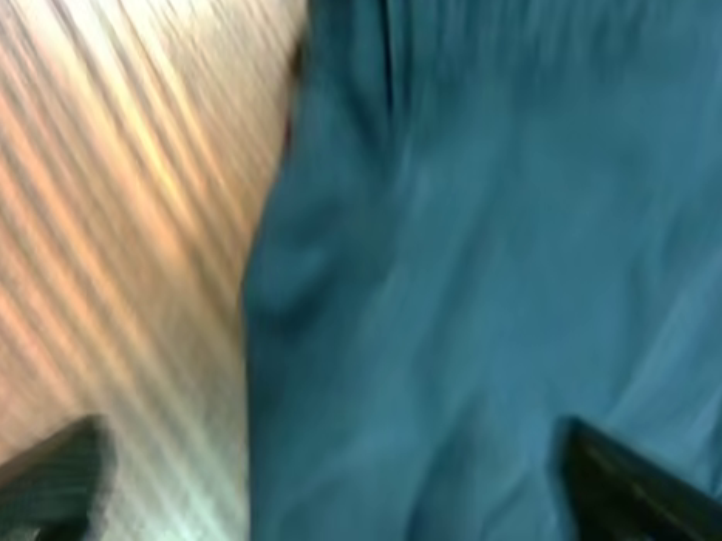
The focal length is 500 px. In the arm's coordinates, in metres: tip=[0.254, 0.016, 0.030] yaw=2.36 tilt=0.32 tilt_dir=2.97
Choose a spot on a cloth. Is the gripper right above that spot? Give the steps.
Cloth: at (517, 272)
Where the gripper would land: (285, 341)
Error right in the image ≈ 0.074 m
Error up in the image ≈ 0.013 m
Image right, in the arm's axes = (cos(yaw), sin(yaw)) = (cos(2.36), sin(2.36)) = (-0.710, 0.704)
Image up, in the arm's axes = (-sin(yaw), cos(yaw)) = (-0.704, -0.710)
Move = error right · image right + error up · image up = 0.074 · (-0.710, 0.704) + 0.013 · (-0.704, -0.710) = (-0.062, 0.043) m
Goal = tip + move = (0.254, 0.016) + (-0.062, 0.043) = (0.192, 0.059) m
Distance to move = √((-0.062)² + 0.043²) = 0.075 m
Lined up (within 0.02 m)? 0.075 ≥ 0.02, so no
